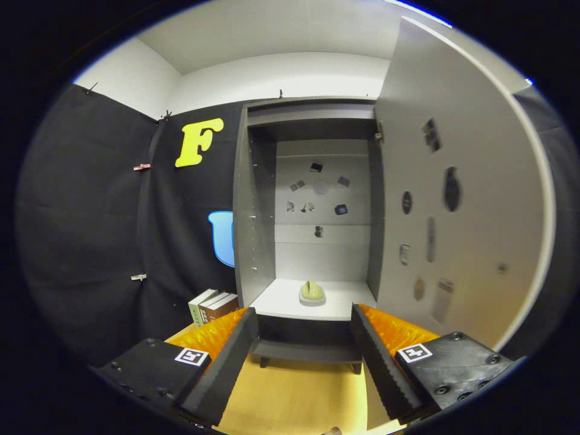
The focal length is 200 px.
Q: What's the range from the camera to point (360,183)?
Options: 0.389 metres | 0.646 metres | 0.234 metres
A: 0.646 metres
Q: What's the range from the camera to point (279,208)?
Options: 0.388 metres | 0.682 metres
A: 0.682 metres
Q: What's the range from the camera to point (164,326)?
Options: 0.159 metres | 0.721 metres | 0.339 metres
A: 0.721 metres
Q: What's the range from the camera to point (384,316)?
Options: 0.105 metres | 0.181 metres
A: 0.105 metres
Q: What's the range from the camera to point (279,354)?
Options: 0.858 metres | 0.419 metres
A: 0.419 metres
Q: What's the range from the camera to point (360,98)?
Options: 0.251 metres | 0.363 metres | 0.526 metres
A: 0.363 metres
